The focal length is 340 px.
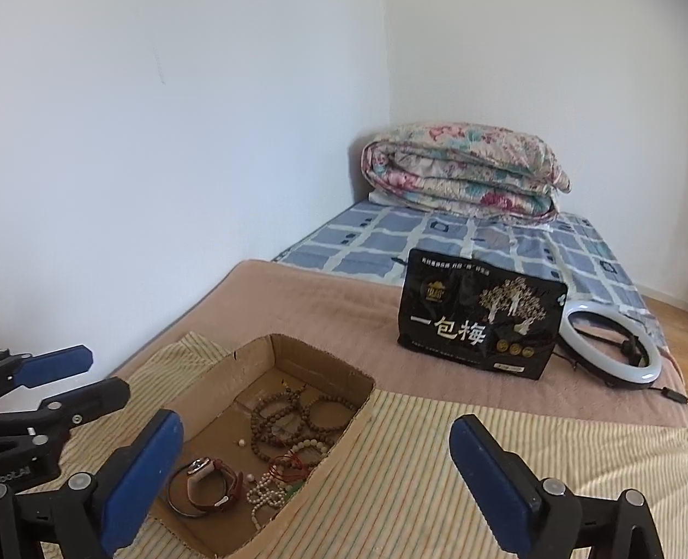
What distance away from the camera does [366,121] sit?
1267 millimetres

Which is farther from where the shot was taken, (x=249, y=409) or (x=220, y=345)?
(x=220, y=345)

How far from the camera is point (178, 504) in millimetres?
258

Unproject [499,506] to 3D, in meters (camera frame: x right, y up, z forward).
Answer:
(0.046, -0.061, 0.071)

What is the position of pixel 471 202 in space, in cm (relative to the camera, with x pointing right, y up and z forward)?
(44.5, 27.4, 109.6)

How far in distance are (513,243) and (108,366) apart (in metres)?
1.054

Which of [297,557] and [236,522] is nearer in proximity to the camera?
[297,557]

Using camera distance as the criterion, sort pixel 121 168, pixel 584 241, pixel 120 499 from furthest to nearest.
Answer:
pixel 584 241
pixel 121 168
pixel 120 499

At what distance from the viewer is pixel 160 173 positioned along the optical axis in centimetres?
48.4

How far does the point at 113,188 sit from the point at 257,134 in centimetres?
37.8

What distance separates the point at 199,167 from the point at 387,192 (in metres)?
0.765

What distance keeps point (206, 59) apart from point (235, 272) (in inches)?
18.02

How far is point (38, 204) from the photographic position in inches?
11.63

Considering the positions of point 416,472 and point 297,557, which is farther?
point 416,472

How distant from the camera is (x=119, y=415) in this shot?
1.168ft

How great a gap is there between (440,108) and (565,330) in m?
1.278

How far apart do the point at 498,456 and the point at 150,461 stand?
0.341ft

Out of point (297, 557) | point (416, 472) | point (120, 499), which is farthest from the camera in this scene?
point (416, 472)

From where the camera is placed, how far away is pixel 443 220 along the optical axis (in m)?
1.087

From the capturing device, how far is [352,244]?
909mm

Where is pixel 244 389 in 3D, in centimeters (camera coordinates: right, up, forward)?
(-12.9, -14.2, 40.7)

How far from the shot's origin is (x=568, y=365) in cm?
44.4

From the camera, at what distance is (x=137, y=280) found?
0.481 metres
